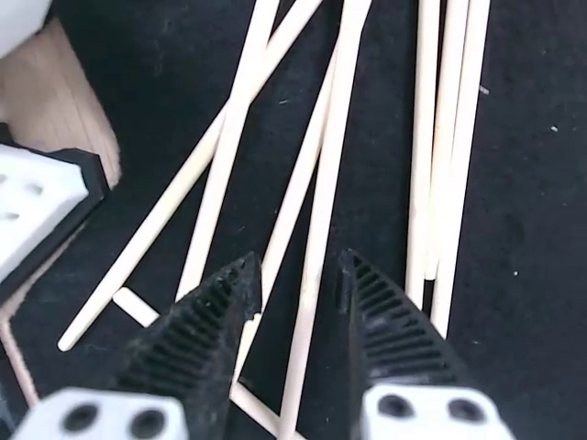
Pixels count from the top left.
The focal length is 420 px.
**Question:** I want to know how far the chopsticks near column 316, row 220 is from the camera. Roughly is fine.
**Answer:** Maybe 130 millimetres.

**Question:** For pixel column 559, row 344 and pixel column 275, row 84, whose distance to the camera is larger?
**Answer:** It would be pixel column 559, row 344.

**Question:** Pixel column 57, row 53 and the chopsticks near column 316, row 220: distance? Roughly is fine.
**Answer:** Estimated: 90 millimetres.

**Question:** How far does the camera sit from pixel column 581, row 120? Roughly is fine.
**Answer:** Maybe 131 millimetres.

